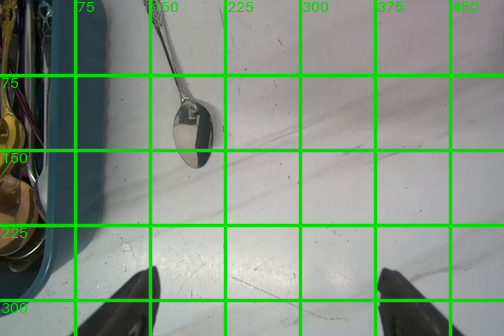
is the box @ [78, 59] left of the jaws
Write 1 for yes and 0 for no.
1
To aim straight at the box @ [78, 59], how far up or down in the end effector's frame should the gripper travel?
Up: 1.9 inches.
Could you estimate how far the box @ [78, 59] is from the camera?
7.3 inches.
